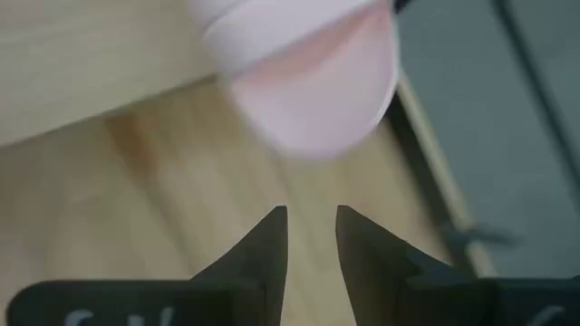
**Question:** Compute the depth of point 386,206 in camera coordinates.
[1] 0.621 meters
[2] 1.234 meters
[3] 0.313 meters
**Answer:** 3

**Question:** Estimate depth: point 134,136.
[1] 0.300 meters
[2] 0.161 meters
[3] 0.558 meters
[4] 1.037 meters
**Answer:** 1

**Question:** Roughly how far is point 237,139 from point 134,136 in the actual scene?
[1] 0.230 meters
[2] 0.105 meters
**Answer:** 2

